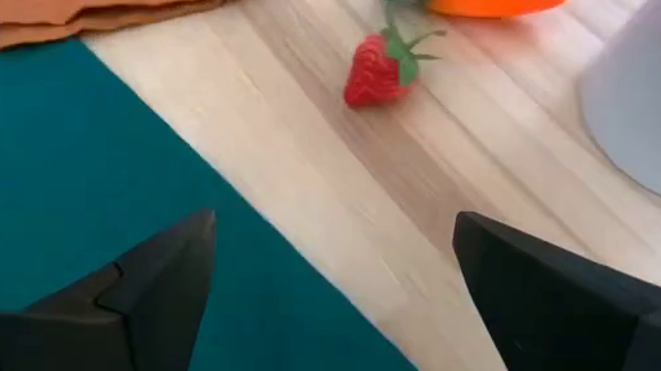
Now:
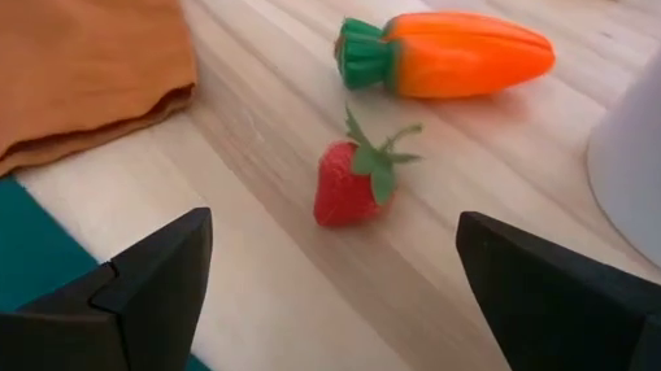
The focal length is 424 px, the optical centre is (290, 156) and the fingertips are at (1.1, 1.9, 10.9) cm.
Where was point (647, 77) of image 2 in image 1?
[638, 15]
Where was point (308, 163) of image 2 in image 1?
[342, 58]
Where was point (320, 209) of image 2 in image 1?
[349, 89]
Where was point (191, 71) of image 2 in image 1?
out of view
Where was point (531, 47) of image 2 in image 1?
out of view
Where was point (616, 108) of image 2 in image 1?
[609, 40]
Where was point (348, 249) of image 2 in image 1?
[367, 125]
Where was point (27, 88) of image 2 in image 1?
out of view
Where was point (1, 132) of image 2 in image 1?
out of view
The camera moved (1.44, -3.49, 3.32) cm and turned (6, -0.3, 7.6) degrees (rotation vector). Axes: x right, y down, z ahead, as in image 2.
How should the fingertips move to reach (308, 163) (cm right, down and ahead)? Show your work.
Same point in image 1: (342, 58)
Lens distortion: small
Without the rotation = (342, 58) rotated by (-6, 0.3, -7.6) degrees = (333, 98)
Disparity in y = 98 - 163 = -65 px
Pixels from centre = 98 - 156 = -58 px
Depth = (focal length * move down - pixels from centre * move ahead) / disparity = (424 * (-3.49) - (-58) * 3.32) / (-65) = (-1479.76 - (-192.56)) / (-65) = -1287.2 / (-65) = 19.8 cm
Right of the camera = (x - centre x) * depth / focal length = (308 - 290) * 19.8 / 424 = 0.8 cm
Down from the camera = (y - centre y) * depth / focal length = (163 - 156) * 19.8 / 424 = 0.3 cm
Offset = (right, down, depth) - fingertips = (0.8, 0.3, 19.8) - (1.1, 1.9, 10.9) = (-0.3, -1.6, 8.9) cm
Would the fingertips close on that exact spot? no
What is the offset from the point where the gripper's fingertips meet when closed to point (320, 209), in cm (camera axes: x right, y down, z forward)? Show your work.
Same point in image 1: (349, 89)
Lens distortion: small
Without the rotation = (349, 89) rotated by (-6, 0.3, -7.6) degrees = (344, 127)
Disparity in y = 127 - 209 = -82 px
Pixels from centre = 127 - 156 = -29 px
Depth = (focal length * move down - pixels from centre * move ahead) / disparity = (424 * (-3.49) - (-29) * 3.32) / (-82) = (-1479.76 - (-96.28)) / (-82) = -1383.48 / (-82) = 16.9 cm
Right of the camera = (x - centre x) * depth / focal length = (320 - 290) * 16.9 / 424 = 1.2 cm
Down from the camera = (y - centre y) * depth / focal length = (209 - 156) * 16.9 / 424 = 2.1 cm
Offset = (right, down, depth) - fingertips = (1.2, 2.1, 16.9) - (1.1, 1.9, 10.9) = (0.1, 0.2, 6.0) cm
Would the fingertips close on that exact spot? no
